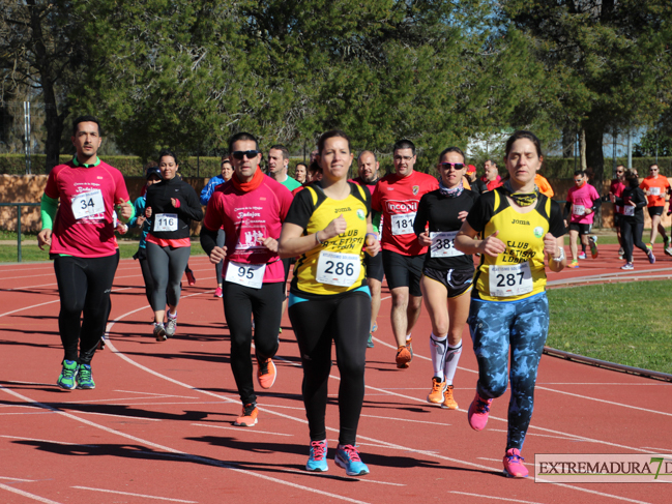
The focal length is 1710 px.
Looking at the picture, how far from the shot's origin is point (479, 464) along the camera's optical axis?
11.0m

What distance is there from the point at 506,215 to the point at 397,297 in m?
6.32

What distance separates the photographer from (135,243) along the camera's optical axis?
55776mm

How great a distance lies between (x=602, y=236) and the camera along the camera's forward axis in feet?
204

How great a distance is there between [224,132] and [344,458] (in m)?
41.6

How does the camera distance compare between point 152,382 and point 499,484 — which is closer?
point 499,484

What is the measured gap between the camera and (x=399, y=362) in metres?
16.6

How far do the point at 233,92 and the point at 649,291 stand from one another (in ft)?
73.6

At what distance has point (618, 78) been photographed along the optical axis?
64.3m

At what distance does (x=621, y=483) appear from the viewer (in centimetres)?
1018

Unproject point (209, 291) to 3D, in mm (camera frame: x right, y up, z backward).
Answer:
(-2441, -760, -33041)

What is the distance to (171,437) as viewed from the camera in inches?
486

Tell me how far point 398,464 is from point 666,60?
53.9 metres

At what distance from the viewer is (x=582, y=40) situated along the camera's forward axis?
64.8m

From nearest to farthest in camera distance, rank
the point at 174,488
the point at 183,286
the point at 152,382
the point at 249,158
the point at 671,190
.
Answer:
the point at 174,488 → the point at 249,158 → the point at 152,382 → the point at 183,286 → the point at 671,190

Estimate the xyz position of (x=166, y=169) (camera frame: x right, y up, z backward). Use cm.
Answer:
(-204, 100, -2059)

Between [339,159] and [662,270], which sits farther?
[662,270]

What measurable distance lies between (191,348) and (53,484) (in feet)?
34.6

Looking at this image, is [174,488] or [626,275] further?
[626,275]

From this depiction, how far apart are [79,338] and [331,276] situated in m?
6.37

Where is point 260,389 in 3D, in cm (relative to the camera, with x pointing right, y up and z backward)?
(-71, -129, -1605)

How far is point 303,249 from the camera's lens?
10.1 metres

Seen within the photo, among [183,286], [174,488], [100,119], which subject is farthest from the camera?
[100,119]
